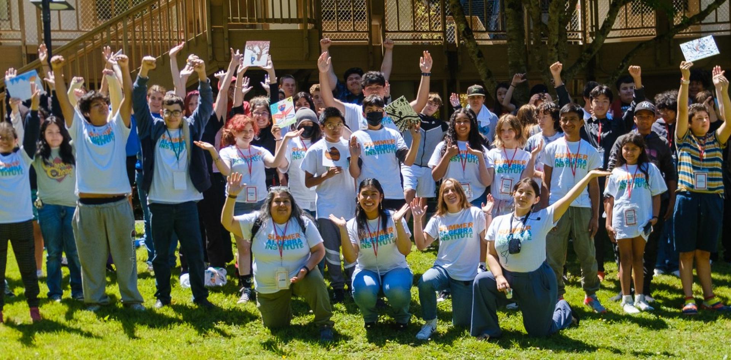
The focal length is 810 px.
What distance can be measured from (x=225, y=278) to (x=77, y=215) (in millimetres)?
1615

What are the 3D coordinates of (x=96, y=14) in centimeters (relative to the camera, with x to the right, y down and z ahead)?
(-480, -295, 1451)

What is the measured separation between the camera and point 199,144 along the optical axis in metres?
6.74

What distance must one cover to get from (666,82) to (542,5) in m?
2.75

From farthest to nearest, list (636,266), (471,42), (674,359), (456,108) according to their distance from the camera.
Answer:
(471,42) > (456,108) > (636,266) > (674,359)

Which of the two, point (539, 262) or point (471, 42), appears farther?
point (471, 42)

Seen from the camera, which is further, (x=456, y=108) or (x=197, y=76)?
(x=197, y=76)

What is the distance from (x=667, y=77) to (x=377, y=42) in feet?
18.2

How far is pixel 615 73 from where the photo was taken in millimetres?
11750

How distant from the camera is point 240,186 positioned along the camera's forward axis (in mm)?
6227

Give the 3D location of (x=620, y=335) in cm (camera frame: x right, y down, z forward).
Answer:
(201, 122, 639)

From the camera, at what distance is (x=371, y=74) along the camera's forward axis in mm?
7941

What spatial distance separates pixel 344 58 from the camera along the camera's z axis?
1332 cm

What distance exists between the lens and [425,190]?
27.0 ft

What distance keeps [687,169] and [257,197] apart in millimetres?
3859

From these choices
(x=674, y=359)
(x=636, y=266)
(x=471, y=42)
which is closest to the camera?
(x=674, y=359)

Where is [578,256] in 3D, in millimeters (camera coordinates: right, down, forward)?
(1901, 683, 7262)

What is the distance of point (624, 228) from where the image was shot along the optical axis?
23.2 ft

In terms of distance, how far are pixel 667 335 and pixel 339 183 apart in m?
2.99

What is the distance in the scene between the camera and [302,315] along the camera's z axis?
689cm

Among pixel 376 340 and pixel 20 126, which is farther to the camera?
pixel 20 126

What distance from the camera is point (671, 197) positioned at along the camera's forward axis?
741cm

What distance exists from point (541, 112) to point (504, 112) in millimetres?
2423
